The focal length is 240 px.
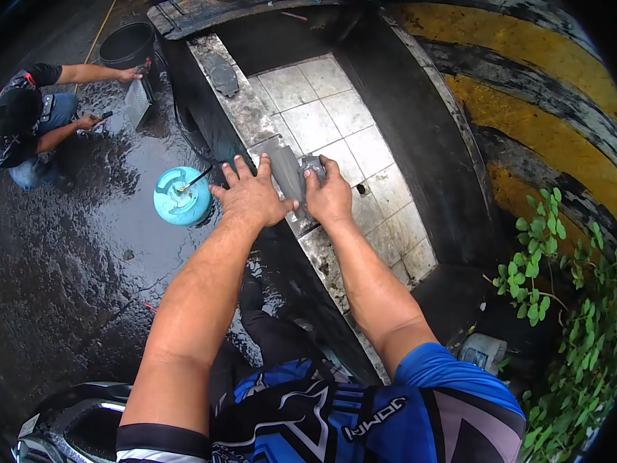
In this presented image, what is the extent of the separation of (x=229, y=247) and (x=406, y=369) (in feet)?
0.904

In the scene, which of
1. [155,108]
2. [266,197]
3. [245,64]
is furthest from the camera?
[155,108]

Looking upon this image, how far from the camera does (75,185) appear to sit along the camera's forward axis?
819 mm

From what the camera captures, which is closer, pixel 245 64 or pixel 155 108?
pixel 245 64

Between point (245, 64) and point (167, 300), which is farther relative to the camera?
point (245, 64)

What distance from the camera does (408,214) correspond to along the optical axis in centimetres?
106.3

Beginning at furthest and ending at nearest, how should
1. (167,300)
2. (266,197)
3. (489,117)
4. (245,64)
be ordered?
(245,64)
(489,117)
(266,197)
(167,300)

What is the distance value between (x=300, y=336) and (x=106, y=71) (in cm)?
130.2

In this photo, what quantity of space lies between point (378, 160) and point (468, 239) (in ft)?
1.756

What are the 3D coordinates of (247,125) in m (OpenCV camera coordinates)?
(-0.115, -0.209, 0.423)

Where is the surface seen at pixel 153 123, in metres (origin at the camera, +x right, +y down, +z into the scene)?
(-0.837, -0.617, 1.007)

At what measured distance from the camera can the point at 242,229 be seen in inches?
12.05

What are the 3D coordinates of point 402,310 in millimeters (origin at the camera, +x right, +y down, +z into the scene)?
(148, 119, 333)

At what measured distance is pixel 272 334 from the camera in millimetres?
756

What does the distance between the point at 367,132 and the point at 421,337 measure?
920mm

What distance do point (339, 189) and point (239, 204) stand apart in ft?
0.558

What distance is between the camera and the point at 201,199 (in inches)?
32.40

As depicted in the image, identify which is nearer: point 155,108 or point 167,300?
point 167,300

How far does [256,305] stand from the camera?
1141mm

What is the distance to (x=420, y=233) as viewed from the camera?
108.4cm

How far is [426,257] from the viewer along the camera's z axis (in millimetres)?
1100

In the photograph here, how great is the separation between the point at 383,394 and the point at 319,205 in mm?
302

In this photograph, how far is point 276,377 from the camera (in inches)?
19.15
